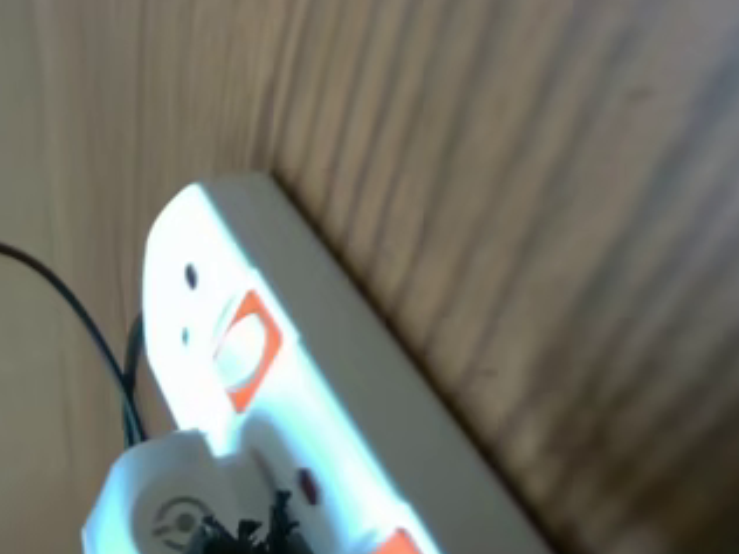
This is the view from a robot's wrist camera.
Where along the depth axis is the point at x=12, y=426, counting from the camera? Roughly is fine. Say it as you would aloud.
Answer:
sixty centimetres
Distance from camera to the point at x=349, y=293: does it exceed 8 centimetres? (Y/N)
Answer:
Y
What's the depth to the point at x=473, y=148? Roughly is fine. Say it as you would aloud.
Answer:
twelve centimetres
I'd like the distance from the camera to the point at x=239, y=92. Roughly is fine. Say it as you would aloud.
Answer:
eighteen centimetres
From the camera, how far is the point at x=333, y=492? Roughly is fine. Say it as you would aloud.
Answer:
thirteen centimetres
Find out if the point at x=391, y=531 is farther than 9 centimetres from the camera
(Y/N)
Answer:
Y
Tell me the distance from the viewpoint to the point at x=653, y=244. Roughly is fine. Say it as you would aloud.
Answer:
nine centimetres
